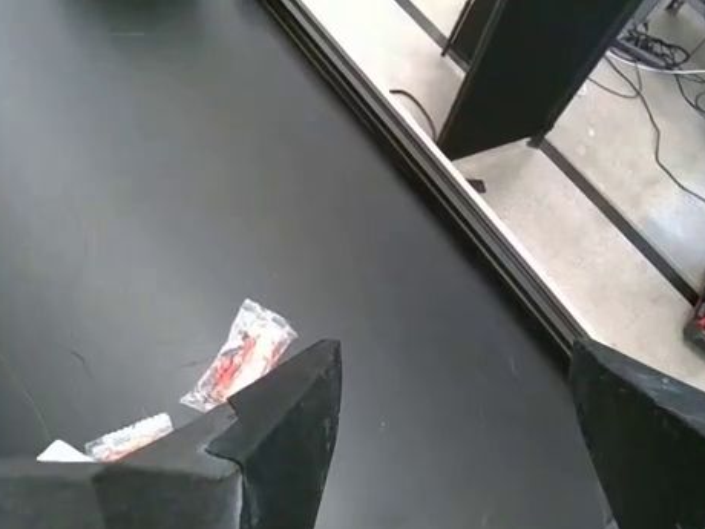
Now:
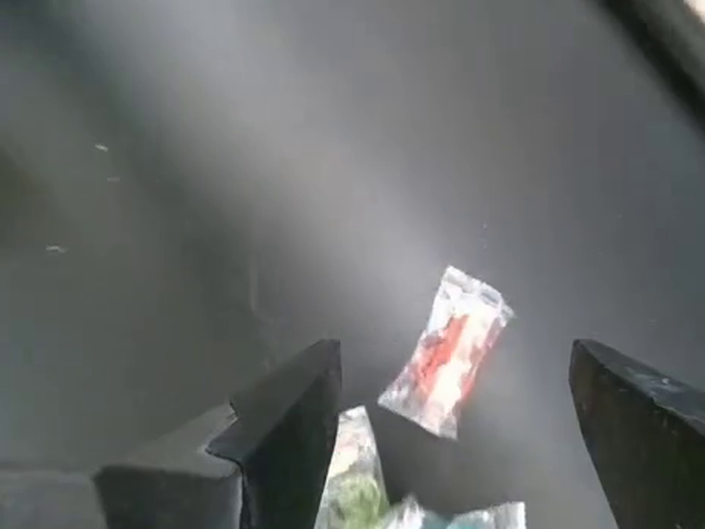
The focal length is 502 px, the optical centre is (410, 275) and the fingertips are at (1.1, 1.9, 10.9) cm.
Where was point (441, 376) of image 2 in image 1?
[235, 379]
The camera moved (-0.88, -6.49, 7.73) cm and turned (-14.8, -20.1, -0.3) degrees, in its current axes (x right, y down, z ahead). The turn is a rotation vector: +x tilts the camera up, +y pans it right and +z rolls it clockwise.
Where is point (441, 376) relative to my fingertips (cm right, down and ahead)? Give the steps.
In image 1: (235, 379)
Lens distortion: small
Without the rotation = (235, 379) rotated by (14.8, 20.1, 0.3) degrees = (420, 244)
Shift in y = 244 − 376 = -132 px
Pixels from centre = 244 − 275 = -31 px
Depth = (focal length × move down − pixels from centre × move ahead) ÷ shift = (502 × (-6.49) − (-31) × 7.73) ÷ (-132) = (-3257.98 − (-239.63)) ÷ (-132) = -3018.35 ÷ (-132) = 22.9 cm
Right of the camera = (x − centre x) × depth ÷ focal length = (441 − 410) × 22.9 ÷ 502 = 1.4 cm
Down from the camera = (y − centre y) × depth ÷ focal length = (376 − 275) × 22.9 ÷ 502 = 4.6 cm
Offset = (right, down, depth) − fingertips = (1.4, 4.6, 22.9) − (1.1, 1.9, 10.9) = (0.3, 2.7, 12.0) cm
Between the fingers? no
